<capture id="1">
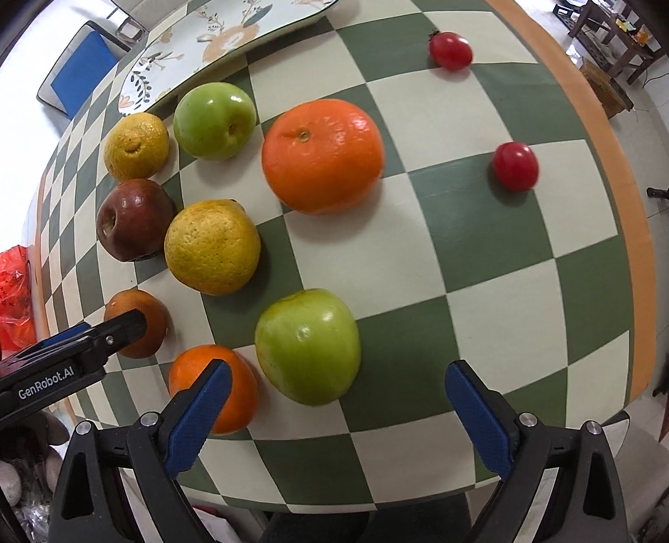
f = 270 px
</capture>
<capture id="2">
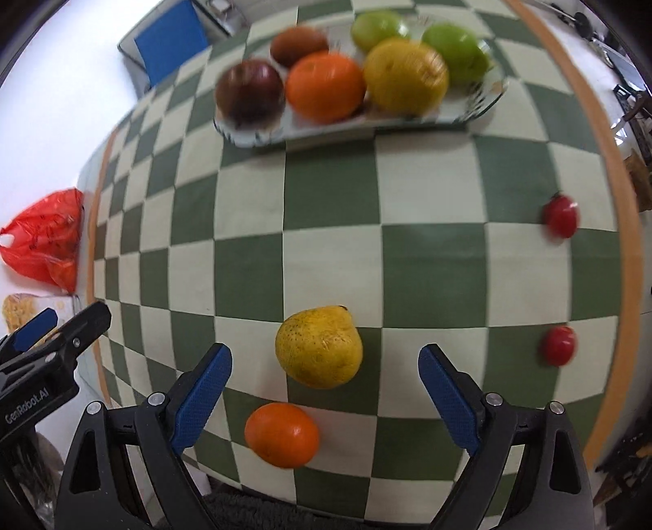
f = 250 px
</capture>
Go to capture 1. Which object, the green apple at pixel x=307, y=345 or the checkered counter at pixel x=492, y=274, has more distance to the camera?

The checkered counter

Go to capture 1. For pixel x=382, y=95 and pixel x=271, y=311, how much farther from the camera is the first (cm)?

~2.3cm

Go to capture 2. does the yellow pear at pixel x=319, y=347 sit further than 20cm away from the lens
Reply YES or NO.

NO

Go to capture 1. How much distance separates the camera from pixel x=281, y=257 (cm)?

~15.8cm

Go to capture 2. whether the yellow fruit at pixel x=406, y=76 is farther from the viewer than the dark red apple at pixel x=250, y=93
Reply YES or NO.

NO

